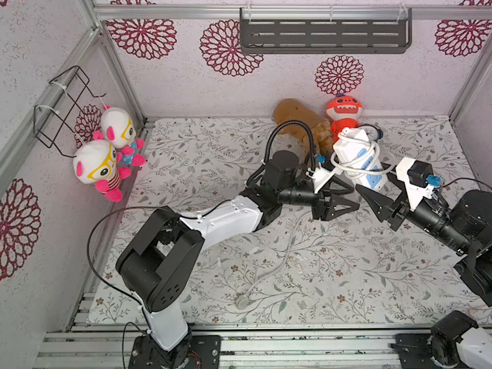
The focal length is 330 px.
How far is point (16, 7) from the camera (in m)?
0.694
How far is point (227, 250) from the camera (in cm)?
91.8
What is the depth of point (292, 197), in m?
0.725
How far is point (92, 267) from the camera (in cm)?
47.2
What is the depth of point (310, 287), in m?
0.857
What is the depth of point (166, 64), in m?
1.098
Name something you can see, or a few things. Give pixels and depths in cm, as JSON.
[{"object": "white plush blue dotted shirt", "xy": [118, 130], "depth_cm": 94.4}, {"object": "white plush red striped shirt", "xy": [96, 162], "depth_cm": 86.4}, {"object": "black wire basket", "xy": [70, 88], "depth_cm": 82.0}, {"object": "aluminium base rail", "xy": [364, 355], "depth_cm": 76.7}]
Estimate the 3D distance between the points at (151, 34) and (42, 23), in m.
0.296
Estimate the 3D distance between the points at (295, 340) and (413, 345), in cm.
27.4
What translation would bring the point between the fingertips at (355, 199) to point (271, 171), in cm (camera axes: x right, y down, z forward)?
-19.1, -7.0, -9.6
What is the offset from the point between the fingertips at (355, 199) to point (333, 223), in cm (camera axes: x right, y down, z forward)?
-2.0, 10.1, 20.5
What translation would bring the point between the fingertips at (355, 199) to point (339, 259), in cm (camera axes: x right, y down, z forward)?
-1.5, 18.5, 13.8
